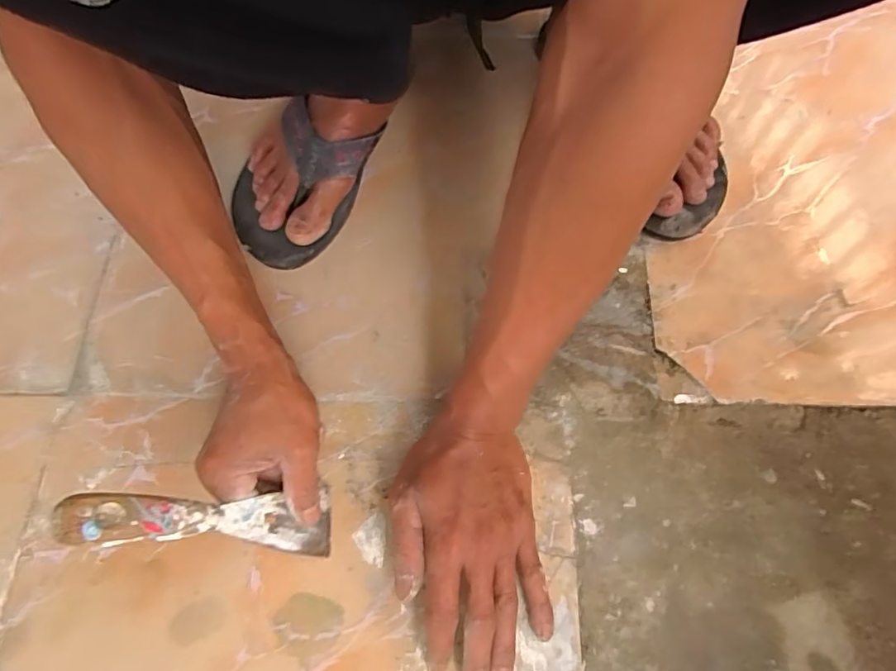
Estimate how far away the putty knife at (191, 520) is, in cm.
33.6
